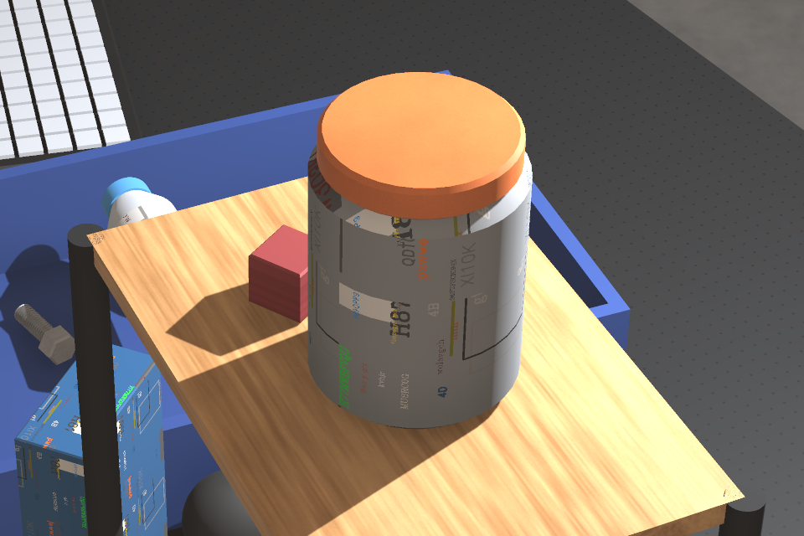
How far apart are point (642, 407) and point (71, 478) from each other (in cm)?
34.2

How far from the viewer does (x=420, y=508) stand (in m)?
1.050

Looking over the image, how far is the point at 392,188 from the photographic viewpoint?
1011mm

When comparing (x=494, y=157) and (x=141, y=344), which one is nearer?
(x=494, y=157)

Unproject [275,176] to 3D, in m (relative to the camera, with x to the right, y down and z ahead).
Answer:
(-0.080, -0.058, 1.717)

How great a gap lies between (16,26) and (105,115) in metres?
0.130

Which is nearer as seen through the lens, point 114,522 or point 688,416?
point 114,522

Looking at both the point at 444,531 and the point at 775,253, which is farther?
the point at 775,253

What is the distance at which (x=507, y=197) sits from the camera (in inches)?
40.66

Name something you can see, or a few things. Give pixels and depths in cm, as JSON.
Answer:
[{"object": "bolt", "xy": [47, 334], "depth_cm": 160.2}]

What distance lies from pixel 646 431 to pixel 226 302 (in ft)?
0.623

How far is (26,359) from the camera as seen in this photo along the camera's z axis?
63.47 inches

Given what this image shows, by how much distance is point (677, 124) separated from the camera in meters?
1.822

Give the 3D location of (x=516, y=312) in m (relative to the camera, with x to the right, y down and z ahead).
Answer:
(0.045, 0.018, 1.073)

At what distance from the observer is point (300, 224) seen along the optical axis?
1.190 meters

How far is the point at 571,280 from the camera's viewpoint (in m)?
1.596

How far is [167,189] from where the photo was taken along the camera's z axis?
1688 millimetres

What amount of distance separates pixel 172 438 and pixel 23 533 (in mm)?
133
